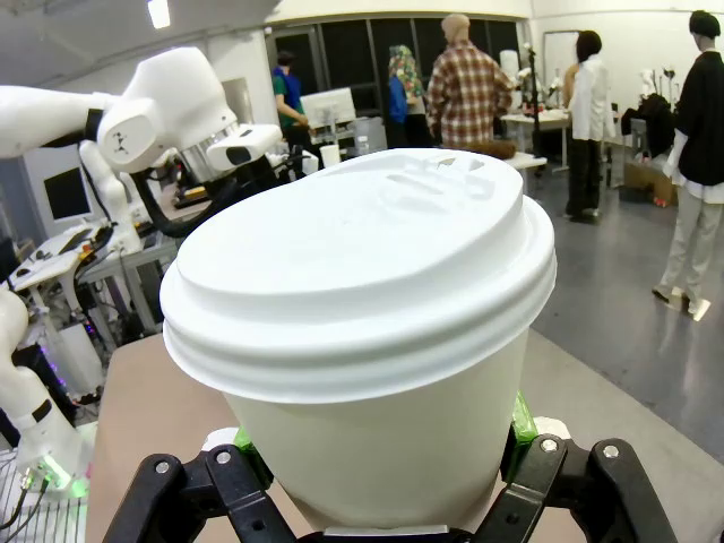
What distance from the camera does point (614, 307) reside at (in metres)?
2.172

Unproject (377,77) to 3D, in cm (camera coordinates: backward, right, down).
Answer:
(-599.4, 23.5, -322.9)

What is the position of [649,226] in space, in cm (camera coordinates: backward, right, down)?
(-310.9, 264.1, -49.5)

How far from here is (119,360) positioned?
0.797 metres

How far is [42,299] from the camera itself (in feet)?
5.821

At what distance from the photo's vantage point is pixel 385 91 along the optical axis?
610.5 centimetres

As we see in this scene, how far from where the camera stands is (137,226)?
7.477ft

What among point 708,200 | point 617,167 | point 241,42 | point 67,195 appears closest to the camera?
point 708,200

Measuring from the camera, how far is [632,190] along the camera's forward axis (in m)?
3.879

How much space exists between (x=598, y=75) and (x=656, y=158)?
140.9 cm

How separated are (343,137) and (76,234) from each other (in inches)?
131.69

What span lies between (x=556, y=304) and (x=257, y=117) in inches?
197.91

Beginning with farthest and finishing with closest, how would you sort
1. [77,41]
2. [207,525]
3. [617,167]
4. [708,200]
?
[617,167], [77,41], [708,200], [207,525]

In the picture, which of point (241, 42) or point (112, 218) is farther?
point (241, 42)

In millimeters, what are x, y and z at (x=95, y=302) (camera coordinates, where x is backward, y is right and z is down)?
(-1915, -1457, 120)

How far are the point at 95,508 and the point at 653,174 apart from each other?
4.893 m

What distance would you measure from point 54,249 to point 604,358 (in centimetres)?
328.2

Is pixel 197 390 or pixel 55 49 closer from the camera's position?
pixel 197 390

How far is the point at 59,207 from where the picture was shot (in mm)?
2424

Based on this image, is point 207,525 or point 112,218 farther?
point 112,218

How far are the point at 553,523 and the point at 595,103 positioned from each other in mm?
3488

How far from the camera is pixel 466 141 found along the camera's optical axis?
2324 mm

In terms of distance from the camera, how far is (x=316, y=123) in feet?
14.855
